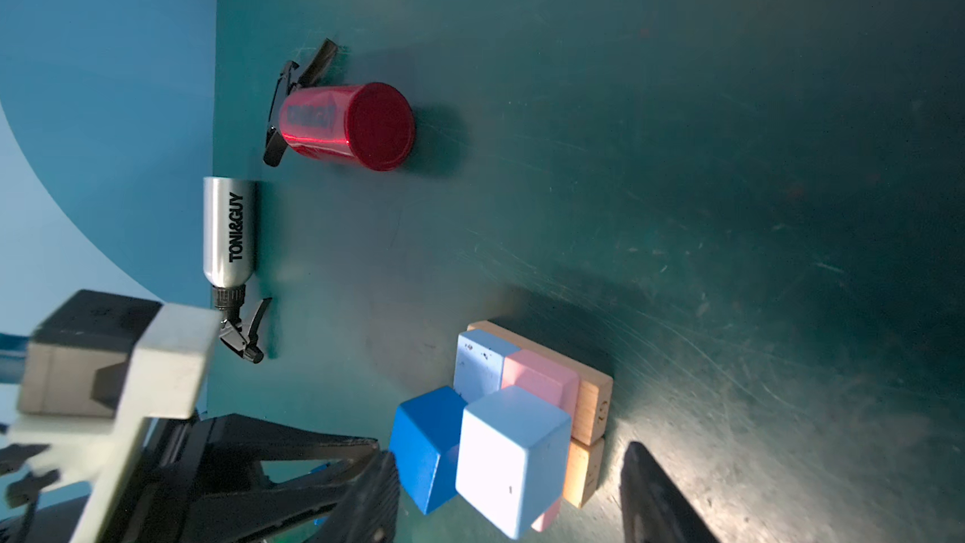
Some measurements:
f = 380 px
gripper close to the silver cylinder: should it move right or left to line up?
[A] right
[B] left
B
Look at the silver cylinder: is the light-blue block near (516, 430) to its left or its right in the photo?
[A] right
[B] left
A
From the camera's point of view, does the silver cylinder need to move closer or farther to get to the light-blue block near (516, 430)?
[A] closer
[B] farther
A
Compared to the light-blue block near (516, 430), which way vertically is the silver cylinder in the image, down or up?
[A] up
[B] down
A
